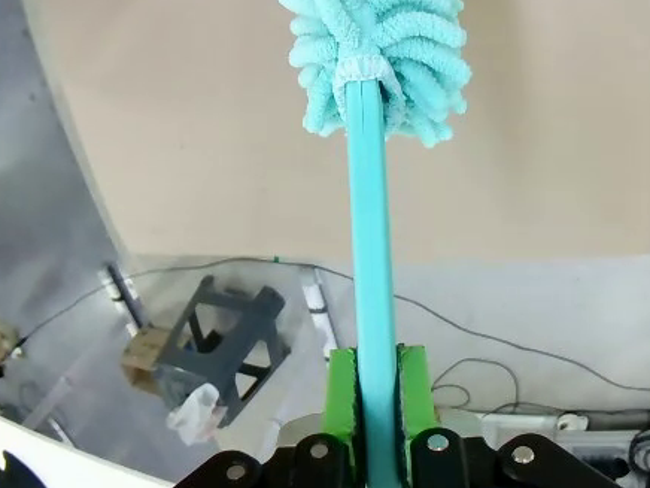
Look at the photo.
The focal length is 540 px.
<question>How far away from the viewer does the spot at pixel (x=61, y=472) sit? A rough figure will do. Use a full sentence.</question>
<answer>Along the camera's viewing axis, the spot at pixel (x=61, y=472) is 1.4 meters out.</answer>
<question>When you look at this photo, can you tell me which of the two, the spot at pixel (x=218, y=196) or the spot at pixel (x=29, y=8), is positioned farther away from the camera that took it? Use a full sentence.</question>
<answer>Of the spot at pixel (x=218, y=196) and the spot at pixel (x=29, y=8), the one sitting further away is the spot at pixel (x=29, y=8).</answer>
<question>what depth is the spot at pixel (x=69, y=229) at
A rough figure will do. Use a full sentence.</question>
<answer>In camera coordinates, the spot at pixel (x=69, y=229) has a depth of 2.1 meters.</answer>
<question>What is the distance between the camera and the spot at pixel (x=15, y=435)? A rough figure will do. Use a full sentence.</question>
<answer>The range from the camera to the spot at pixel (x=15, y=435) is 1.4 meters.</answer>
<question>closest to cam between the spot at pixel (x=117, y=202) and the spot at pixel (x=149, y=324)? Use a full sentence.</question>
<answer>Checking the spot at pixel (x=117, y=202) against the spot at pixel (x=149, y=324), the one with less depth is the spot at pixel (x=117, y=202).</answer>
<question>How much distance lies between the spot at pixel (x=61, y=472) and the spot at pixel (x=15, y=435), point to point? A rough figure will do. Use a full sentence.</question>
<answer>The vector from the spot at pixel (x=61, y=472) to the spot at pixel (x=15, y=435) has a length of 0.2 meters.</answer>
